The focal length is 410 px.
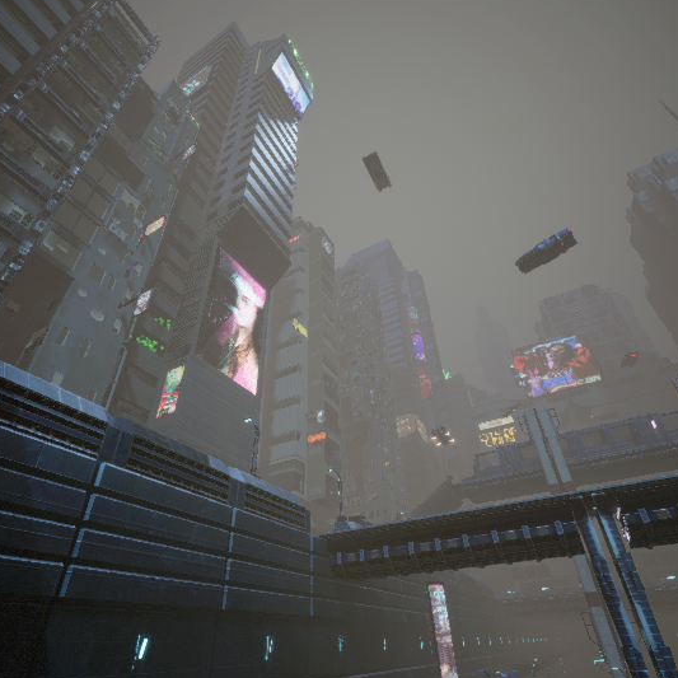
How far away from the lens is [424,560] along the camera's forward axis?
1913cm

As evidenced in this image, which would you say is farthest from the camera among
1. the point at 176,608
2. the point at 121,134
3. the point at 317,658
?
the point at 121,134

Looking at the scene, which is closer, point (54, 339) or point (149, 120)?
point (54, 339)

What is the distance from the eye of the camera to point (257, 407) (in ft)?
128

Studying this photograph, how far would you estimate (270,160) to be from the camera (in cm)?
5472

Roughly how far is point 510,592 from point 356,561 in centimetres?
6567

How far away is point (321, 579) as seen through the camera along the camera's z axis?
19945 mm

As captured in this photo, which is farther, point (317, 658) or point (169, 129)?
point (169, 129)

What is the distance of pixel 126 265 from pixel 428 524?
2893 cm

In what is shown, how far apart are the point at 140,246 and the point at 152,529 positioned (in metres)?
27.9

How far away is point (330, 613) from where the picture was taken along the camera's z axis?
773 inches

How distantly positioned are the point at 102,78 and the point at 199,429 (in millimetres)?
32542

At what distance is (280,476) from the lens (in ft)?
189

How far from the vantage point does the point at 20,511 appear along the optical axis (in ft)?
33.0

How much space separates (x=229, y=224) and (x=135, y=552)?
120ft

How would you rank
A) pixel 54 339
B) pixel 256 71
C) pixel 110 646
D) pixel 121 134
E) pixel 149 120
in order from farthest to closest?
pixel 256 71 → pixel 149 120 → pixel 121 134 → pixel 54 339 → pixel 110 646

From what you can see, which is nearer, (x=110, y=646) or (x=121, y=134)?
(x=110, y=646)

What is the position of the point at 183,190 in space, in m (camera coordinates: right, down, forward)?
(-17.06, -16.22, 45.57)

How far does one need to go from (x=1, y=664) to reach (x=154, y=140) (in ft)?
143

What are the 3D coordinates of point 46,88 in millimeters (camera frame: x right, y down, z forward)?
(-20221, -17225, 29006)

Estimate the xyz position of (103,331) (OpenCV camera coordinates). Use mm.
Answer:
(-16457, -463, 28529)

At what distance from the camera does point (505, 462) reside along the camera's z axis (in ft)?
140

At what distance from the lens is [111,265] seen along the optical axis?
31133 mm
